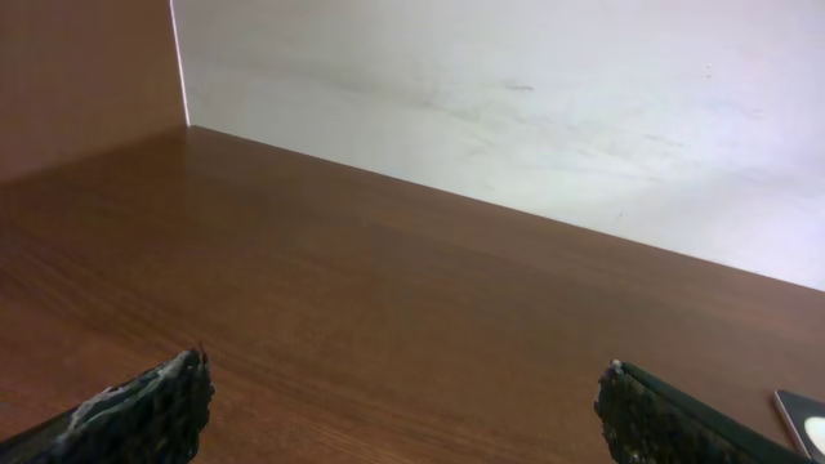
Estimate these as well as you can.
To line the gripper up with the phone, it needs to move 32.6 centimeters right.
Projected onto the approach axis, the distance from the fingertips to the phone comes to 17.8 centimeters.
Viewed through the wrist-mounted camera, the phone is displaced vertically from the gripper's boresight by 21.5 centimeters down.
